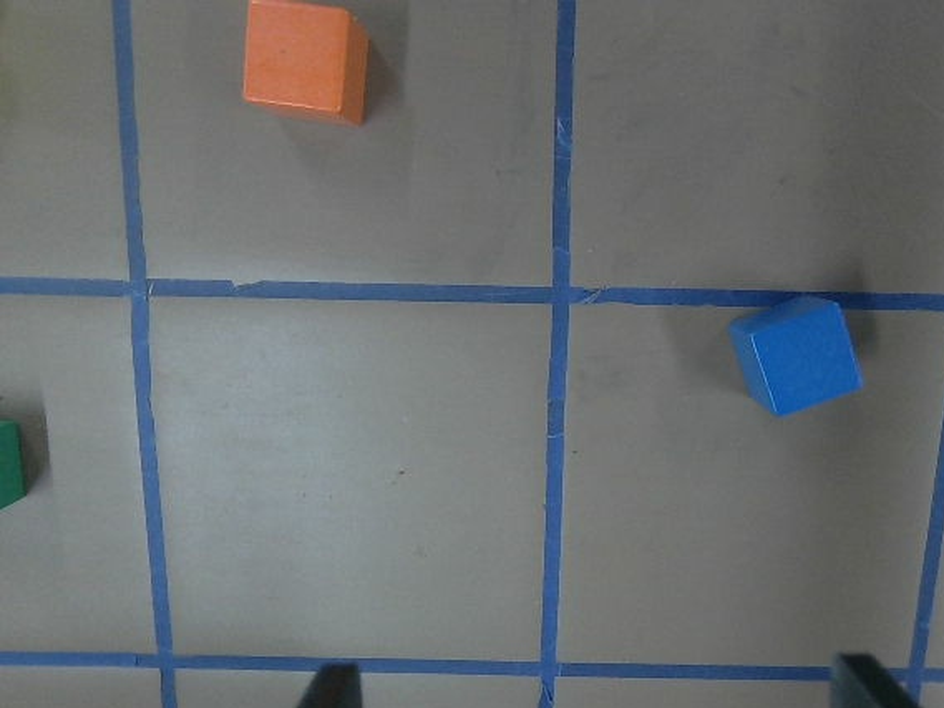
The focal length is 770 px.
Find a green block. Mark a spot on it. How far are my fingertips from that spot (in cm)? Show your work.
Where the fingertips would meet: pixel (591, 675), depth ≈ 16.0 cm
Green block: pixel (12, 481), depth ≈ 46.2 cm
Forward = object depth − fingertip depth = 46.2 − 16.0 = 30.2 cm
Right of the fingertips ≈ -32.5 cm
Down from the fingertips ≈ -0.7 cm
Total distance = √(forward² + right² + down²) = √(30.2² + (-32.5)² + (-0.7)²) = 44.4 cm
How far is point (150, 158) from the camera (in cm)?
43.5
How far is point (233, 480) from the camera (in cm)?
47.3
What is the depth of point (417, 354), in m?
0.457
